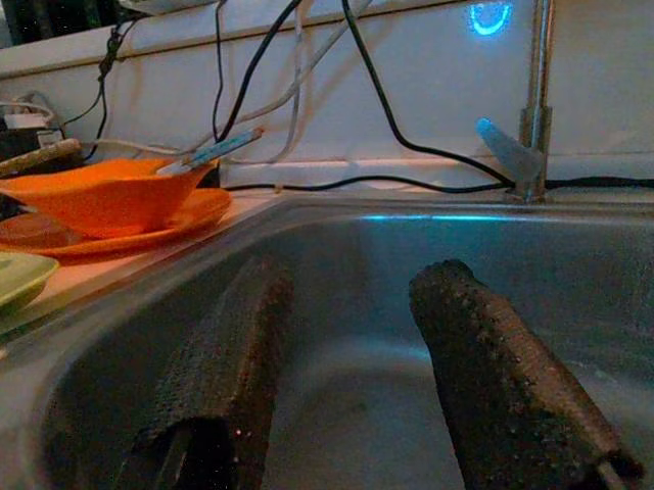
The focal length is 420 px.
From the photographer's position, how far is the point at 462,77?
0.401 m

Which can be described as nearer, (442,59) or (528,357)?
(528,357)

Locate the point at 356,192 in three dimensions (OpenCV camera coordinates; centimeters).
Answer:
(3.3, -5.3, 46.7)

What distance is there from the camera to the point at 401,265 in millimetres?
391

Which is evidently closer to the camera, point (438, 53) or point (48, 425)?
point (48, 425)

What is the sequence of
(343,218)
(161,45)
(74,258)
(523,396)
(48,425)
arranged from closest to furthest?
(523,396), (48,425), (74,258), (343,218), (161,45)

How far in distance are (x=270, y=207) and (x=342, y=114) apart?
13.5 centimetres

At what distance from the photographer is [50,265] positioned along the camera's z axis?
0.280 m

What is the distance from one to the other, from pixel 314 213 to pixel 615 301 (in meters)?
0.275

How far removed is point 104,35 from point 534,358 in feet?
2.255

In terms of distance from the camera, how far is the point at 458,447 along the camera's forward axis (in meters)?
0.076

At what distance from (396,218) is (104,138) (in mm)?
505

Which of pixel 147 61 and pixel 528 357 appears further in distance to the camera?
pixel 147 61

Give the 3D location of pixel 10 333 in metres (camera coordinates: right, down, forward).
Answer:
(-0.174, 0.052, 0.225)

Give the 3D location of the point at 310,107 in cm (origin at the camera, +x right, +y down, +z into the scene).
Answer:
(-2.0, -15.3, 47.6)

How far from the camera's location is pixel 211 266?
0.325m

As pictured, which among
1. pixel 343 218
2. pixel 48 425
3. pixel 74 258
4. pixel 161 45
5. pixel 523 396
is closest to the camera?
pixel 523 396

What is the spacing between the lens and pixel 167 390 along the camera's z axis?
61mm

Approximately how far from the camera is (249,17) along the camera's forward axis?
1.564ft

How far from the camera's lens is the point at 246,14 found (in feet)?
1.566

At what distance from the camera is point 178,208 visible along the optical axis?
0.405 m

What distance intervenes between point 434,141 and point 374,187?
8.6 cm

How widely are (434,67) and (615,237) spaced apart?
0.225 metres
